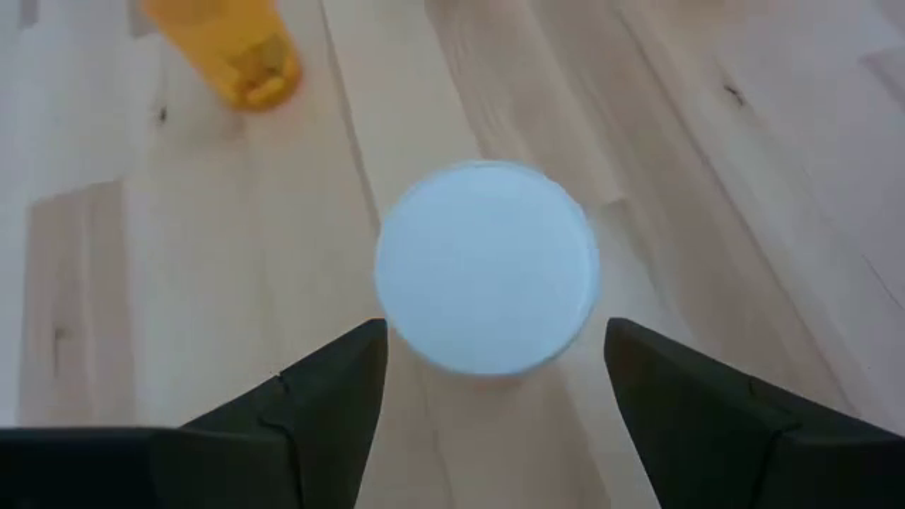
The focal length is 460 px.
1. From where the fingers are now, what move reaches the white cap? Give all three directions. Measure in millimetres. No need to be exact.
Left: 4 mm / up: 22 mm / back: 14 mm
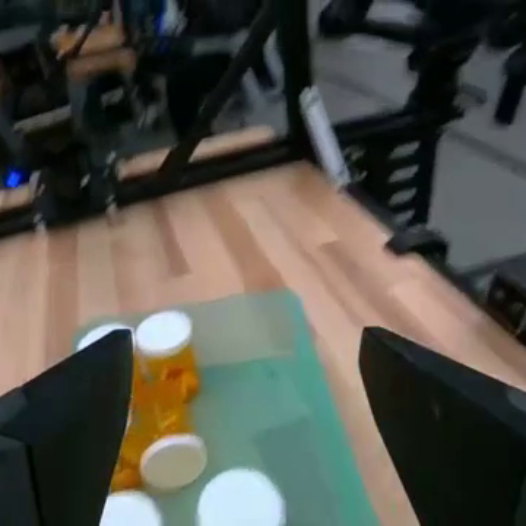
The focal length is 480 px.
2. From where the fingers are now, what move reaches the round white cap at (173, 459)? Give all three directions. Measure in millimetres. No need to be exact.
Left: 35 mm / down: 178 mm / forward: 163 mm
